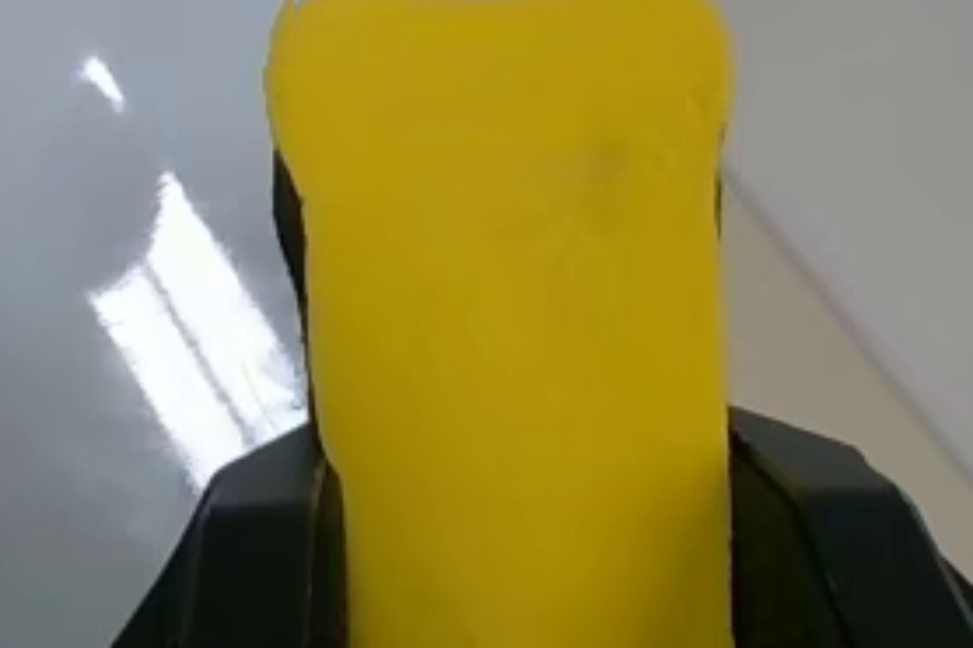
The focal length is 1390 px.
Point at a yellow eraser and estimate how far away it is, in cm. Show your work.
Position in the image: (502, 155)
Endpoints: (342, 480), (727, 464)
Size in pixels = √((727 - 342)² + (480 - 464)²) = 385 px
True size ≈ 2.5 cm
Distance from the camera = focal length × true size / size in pixels = 1390 × 2.5 / 385 = 9.0 cm
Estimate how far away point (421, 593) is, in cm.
8.6
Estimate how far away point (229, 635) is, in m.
0.072
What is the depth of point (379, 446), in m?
0.088
